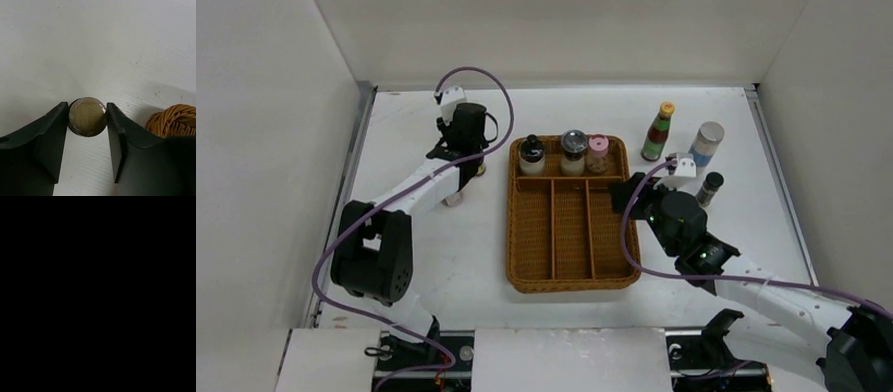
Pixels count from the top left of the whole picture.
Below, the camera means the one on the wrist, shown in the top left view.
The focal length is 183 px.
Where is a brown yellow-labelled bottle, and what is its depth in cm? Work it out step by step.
Position in the image: (87, 118)
Opposite edges: (87, 97), (87, 136)
Size in pixels = 136 − 97 = 39 px
Actual size ≈ 2.8 cm
Depth = focal length × actual size / size in pixels = 183 × 2.8 / 39 = 13.1 cm
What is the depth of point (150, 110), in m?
0.290
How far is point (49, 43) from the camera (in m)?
0.290
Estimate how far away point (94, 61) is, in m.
0.293
